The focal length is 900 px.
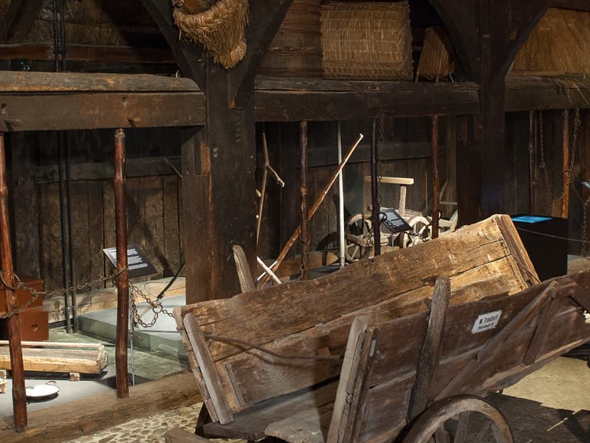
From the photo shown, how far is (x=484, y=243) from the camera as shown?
4489 millimetres

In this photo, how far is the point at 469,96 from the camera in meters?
6.55

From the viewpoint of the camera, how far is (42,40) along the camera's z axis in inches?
246

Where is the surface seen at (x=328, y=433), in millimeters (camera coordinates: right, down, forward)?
(104, 640, 2774)

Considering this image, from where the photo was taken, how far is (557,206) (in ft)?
32.4

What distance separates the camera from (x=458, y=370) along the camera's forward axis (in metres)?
3.04

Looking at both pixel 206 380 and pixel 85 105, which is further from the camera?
pixel 85 105

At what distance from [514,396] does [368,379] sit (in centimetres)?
256

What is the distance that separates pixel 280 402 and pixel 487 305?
2.79ft

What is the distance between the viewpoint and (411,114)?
6.04m

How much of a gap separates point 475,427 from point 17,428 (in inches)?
90.2

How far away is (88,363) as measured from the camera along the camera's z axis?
5.24 m

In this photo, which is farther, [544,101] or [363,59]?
[544,101]

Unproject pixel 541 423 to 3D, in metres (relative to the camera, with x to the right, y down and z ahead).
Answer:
(1.23, 1.00, 4.52)

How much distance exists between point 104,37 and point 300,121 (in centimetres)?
195

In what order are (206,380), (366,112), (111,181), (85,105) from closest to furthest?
1. (206,380)
2. (85,105)
3. (366,112)
4. (111,181)

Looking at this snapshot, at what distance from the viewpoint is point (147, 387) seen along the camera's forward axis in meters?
4.89

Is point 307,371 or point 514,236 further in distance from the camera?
point 514,236

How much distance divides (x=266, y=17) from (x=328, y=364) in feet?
6.29

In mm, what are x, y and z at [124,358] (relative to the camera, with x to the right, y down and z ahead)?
(-862, 692, 4669)

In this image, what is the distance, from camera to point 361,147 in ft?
28.8

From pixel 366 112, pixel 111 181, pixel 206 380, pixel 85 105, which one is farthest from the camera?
pixel 111 181

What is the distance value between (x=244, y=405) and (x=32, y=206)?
162 inches
